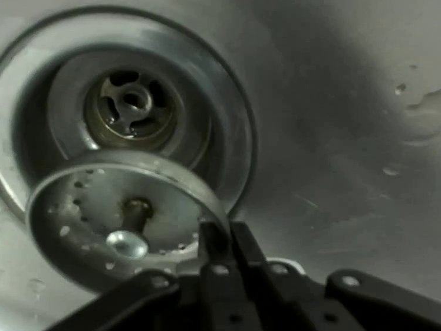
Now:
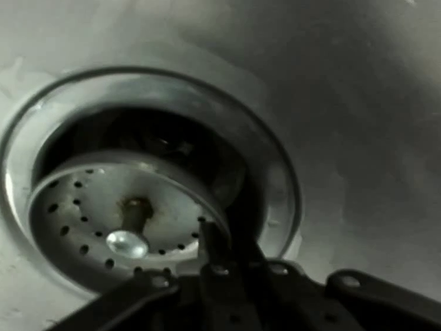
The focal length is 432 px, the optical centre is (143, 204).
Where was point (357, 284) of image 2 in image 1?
on the gripper
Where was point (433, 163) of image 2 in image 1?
[364, 79]
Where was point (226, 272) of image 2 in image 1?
on the gripper
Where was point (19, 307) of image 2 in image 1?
[4, 268]
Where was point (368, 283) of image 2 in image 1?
on the gripper
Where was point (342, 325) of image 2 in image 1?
on the gripper
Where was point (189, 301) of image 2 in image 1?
on the gripper
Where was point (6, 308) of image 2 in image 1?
out of view
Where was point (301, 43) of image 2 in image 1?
out of view
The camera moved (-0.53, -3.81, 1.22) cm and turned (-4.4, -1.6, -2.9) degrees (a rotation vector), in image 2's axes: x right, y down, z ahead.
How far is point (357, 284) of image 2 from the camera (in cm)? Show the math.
Same point in image 1: it moves with the camera, so can't triangulate
Estimated depth ≈ 11.7 cm
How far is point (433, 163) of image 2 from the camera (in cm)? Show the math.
Same point in image 1: (364, 79)
Lens distortion: small
Corrected for the turn = (364, 79) rotated by (4.4, 1.6, 2.9) degrees = (392, 52)
Shift in y = 52 - 163 = -111 px
Pixels from centre = 52 - 204 = -152 px
Depth = (focal length * move down - pixels from centre * move ahead) / shift = (432 * (-3.81) - (-152) * 1.22) / (-111) = (-1645.92 - (-185.44)) / (-111) = -1460.48 / (-111) = 13.2 cm
